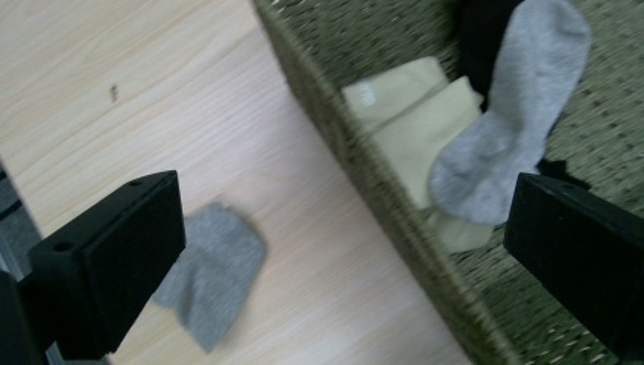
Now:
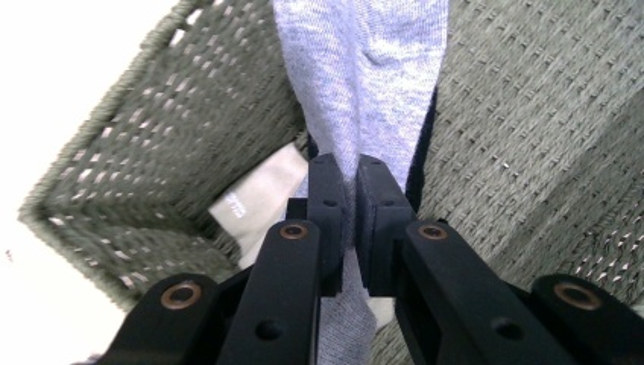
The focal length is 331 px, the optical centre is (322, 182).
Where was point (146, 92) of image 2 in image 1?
out of view
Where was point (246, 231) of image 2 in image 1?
[373, 118]
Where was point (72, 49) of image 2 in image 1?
out of view
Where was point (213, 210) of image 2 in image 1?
[346, 91]
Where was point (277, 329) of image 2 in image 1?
on the gripper
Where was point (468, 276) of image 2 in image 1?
on the gripper
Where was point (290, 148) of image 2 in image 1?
[430, 59]
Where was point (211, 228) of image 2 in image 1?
[327, 115]
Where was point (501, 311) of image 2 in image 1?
on the gripper
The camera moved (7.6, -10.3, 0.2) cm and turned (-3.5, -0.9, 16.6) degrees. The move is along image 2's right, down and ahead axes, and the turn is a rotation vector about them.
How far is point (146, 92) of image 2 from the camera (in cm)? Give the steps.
Same point in image 1: out of view, so can't triangulate
Estimated depth ~ 15.7 cm
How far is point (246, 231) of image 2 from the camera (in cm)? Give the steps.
Same point in image 1: (373, 118)
Lens distortion: small
Corrected for the turn = (373, 118) rotated by (3.5, 0.9, -16.6) degrees = (355, 84)
Shift in y = 84 - 231 = -147 px
Pixels from centre = 84 - 182 = -98 px
Depth = (focal length * move down - pixels from centre * move ahead) / shift = (331 * (-10.3) - (-98) * 0.2) / (-147) = (-3409.3 - (-19.6)) / (-147) = -3389.7 / (-147) = 23.1 cm
